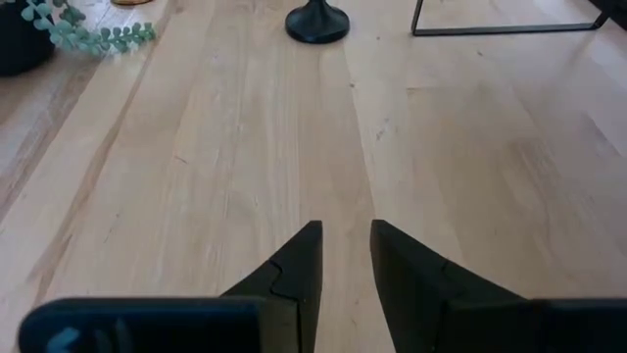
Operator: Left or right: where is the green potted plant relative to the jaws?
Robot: left
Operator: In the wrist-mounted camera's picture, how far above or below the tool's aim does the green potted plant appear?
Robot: up: 80 mm
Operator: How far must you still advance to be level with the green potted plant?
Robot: approx. 211 mm
